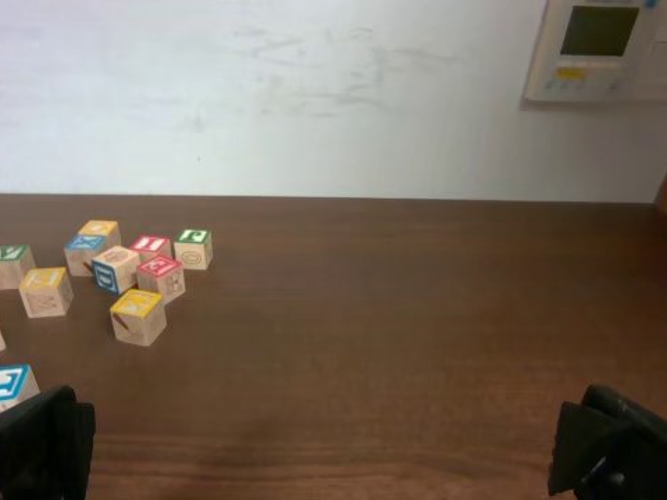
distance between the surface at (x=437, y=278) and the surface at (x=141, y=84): 16 inches
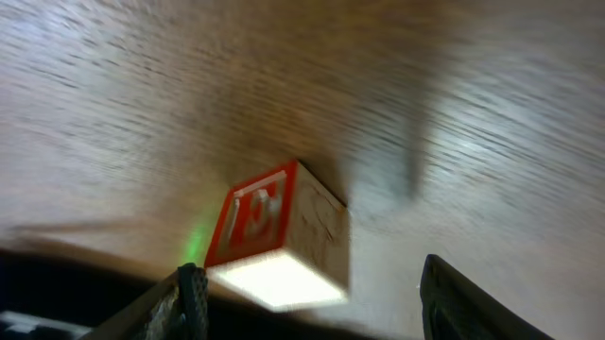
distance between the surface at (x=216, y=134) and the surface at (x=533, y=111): 3 inches
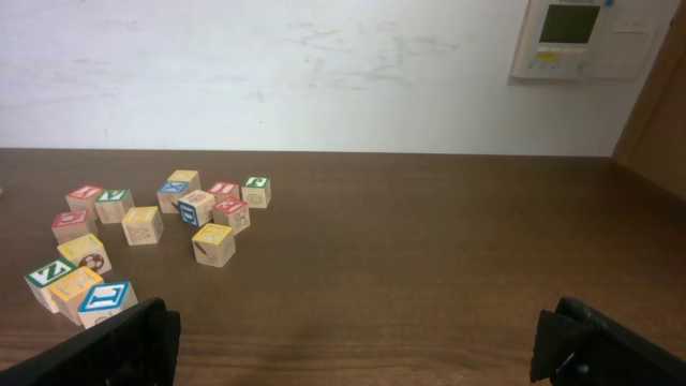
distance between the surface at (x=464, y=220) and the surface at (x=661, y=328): 8 inches
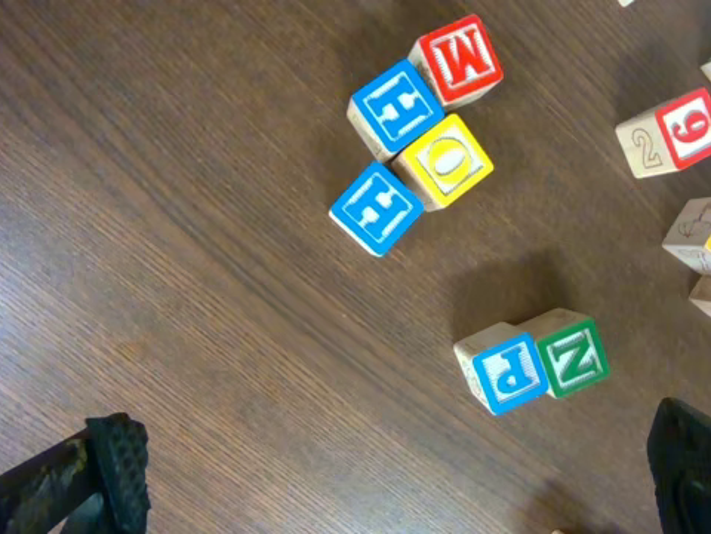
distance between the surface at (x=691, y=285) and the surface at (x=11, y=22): 14 inches
